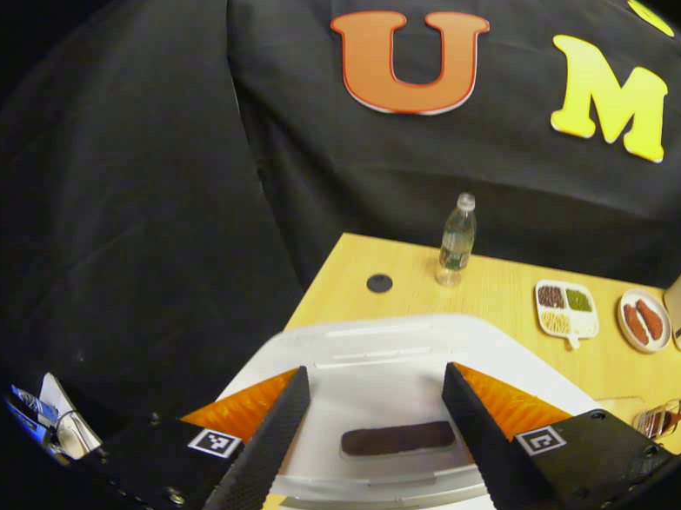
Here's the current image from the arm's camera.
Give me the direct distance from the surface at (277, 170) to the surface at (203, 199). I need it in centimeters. Approximately 20.7 cm.
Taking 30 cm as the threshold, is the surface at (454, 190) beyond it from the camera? Yes.
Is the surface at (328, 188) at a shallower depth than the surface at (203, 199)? No.
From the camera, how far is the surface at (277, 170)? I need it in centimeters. Approximately 67.2 cm.
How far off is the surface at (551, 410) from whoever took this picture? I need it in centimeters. Approximately 7.3 cm.
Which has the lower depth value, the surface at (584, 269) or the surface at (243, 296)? The surface at (584, 269).
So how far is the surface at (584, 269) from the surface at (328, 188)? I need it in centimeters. Approximately 73.5 cm.
